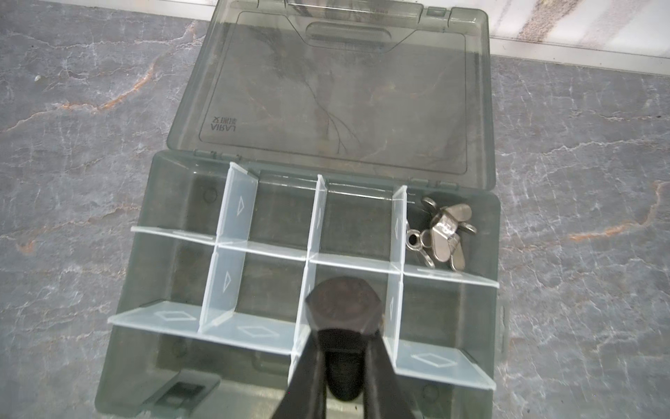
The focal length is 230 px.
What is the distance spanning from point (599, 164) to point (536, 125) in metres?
0.072

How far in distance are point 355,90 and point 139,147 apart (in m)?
0.245

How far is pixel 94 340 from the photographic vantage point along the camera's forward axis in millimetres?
234

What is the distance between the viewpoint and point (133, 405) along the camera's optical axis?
18.8 cm

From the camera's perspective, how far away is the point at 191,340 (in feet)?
0.748

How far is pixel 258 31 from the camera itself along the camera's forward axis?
0.276 meters

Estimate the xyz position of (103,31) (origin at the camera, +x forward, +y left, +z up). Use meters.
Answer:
(0.282, 0.286, 0.189)

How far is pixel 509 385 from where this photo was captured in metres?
0.216

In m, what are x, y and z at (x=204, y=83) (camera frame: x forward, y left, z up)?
(0.267, 0.157, 0.125)

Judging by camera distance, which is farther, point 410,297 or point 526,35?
point 526,35

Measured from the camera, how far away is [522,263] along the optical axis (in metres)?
0.231

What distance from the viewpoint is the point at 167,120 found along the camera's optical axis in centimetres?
26.3

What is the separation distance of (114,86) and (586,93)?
527mm

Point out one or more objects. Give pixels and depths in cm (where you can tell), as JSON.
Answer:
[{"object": "containers", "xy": [145, 254], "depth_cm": 20.5}, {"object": "black screw", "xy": [344, 304]}]

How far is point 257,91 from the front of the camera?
0.264 meters

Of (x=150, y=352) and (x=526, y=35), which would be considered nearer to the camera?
(x=150, y=352)

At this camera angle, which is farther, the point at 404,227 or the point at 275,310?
the point at 275,310

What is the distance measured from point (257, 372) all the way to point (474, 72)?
0.360m
